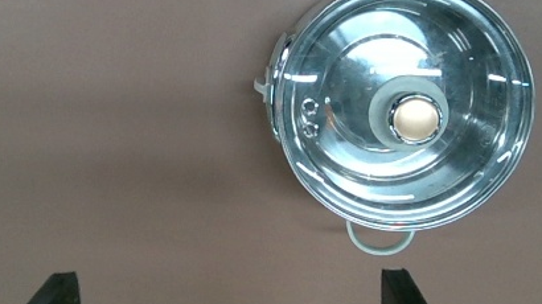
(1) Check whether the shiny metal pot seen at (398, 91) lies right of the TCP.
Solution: yes
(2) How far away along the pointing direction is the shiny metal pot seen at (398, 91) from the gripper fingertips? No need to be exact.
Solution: 28 centimeters
